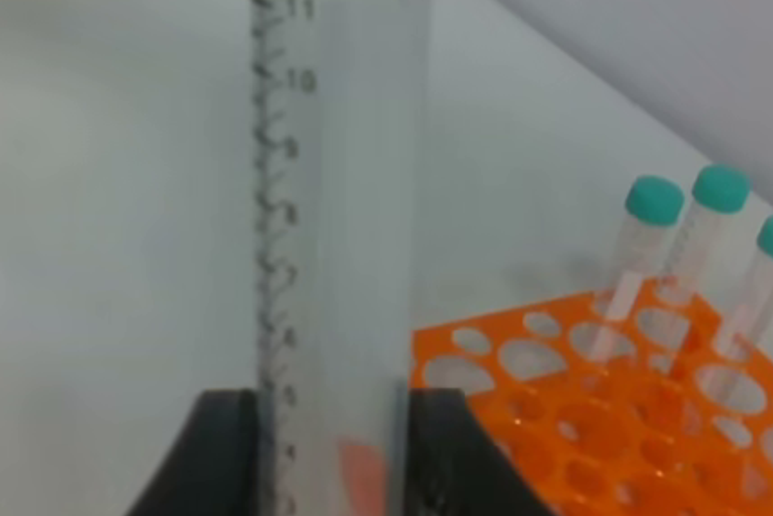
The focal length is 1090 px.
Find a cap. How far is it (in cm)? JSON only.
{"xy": [654, 202], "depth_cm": 44.1}
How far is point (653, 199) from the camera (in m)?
0.44
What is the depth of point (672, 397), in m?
0.44
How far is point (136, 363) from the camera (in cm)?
48.2
